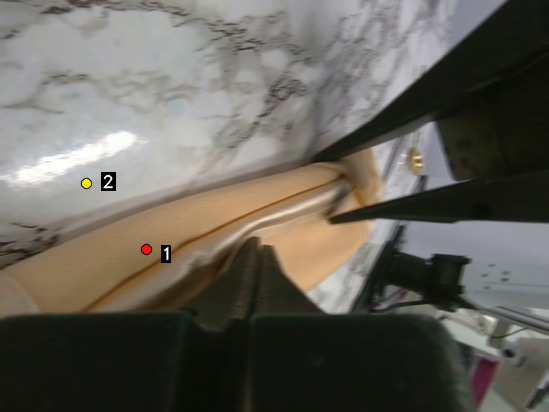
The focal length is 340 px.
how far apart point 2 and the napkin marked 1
roughly 2.5 centimeters

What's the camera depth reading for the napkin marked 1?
Around 10.0 centimeters.

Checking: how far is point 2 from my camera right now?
About 8.6 centimeters.

